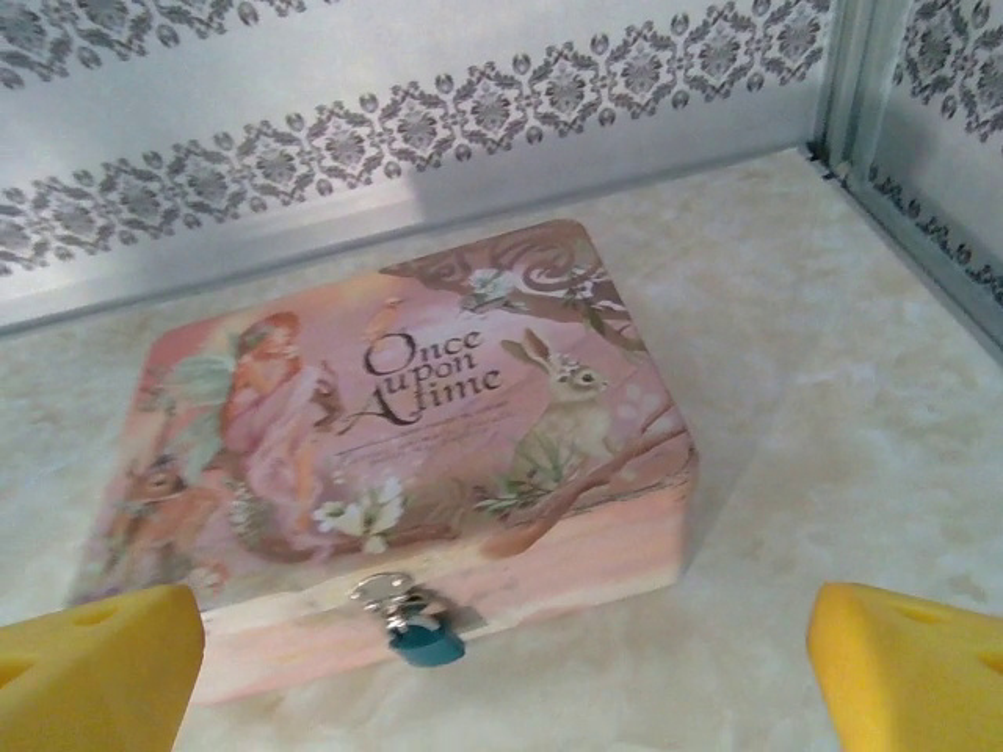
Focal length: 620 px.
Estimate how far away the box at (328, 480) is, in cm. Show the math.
Real size ≈ 24.1 cm
Endpoints: (85, 549), (664, 387)
Apparent size = √((664 − 85)² + (549 − 387)²) = 601 px
Distance = focal length × real size / apparent size = 620 × 24.1 / 601 = 24.9 cm
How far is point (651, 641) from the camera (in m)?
0.26
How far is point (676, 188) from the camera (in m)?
0.48
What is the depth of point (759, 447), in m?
0.31
